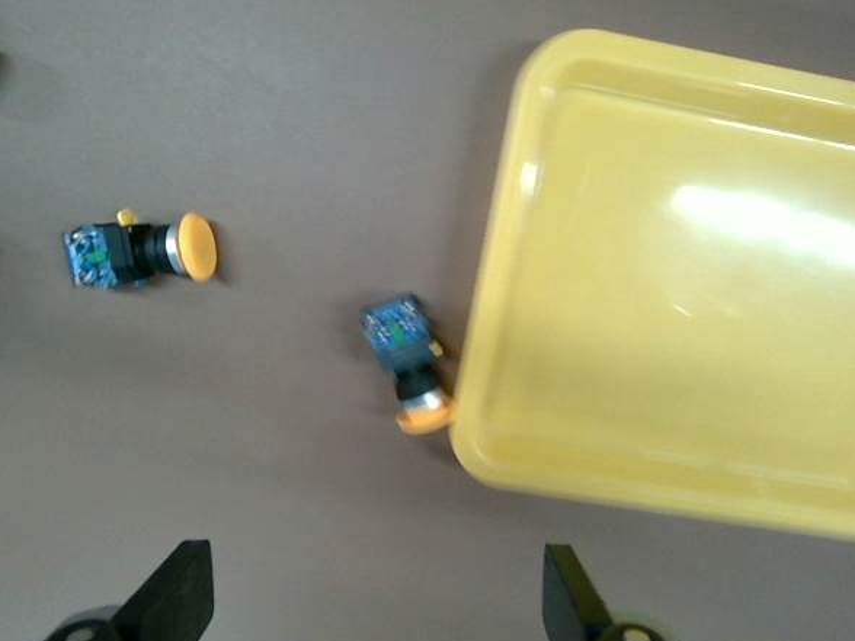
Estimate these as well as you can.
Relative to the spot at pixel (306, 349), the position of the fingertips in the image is lower.
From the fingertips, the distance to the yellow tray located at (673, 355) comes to 0.28 meters.
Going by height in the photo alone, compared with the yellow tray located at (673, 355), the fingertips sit lower.
